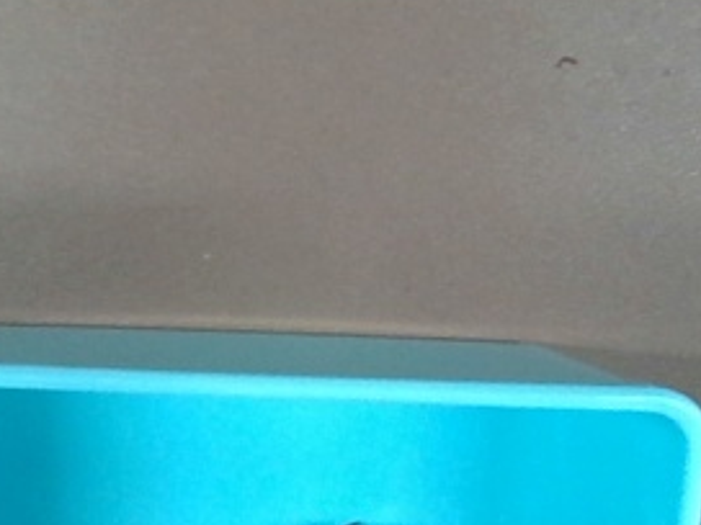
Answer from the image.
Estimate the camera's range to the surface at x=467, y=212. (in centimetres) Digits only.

20.6

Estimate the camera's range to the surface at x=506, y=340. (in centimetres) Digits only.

21.1

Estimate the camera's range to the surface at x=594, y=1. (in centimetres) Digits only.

20.2

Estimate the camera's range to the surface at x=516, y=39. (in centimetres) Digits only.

20.3

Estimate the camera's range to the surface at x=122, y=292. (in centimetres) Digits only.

20.8

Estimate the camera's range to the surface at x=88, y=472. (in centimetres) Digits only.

21.1

